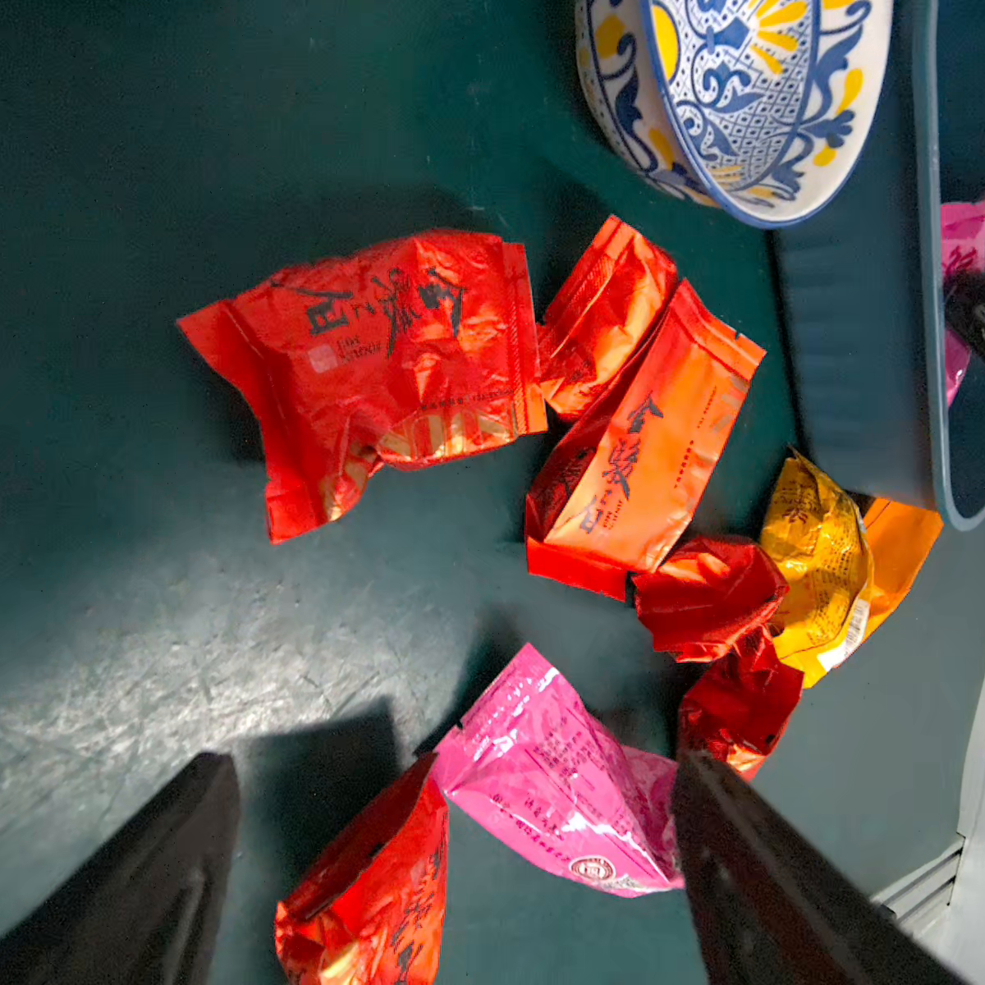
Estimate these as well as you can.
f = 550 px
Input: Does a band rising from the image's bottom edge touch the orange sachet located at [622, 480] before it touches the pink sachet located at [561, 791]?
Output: no
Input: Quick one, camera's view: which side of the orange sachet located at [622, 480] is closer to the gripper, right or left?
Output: left
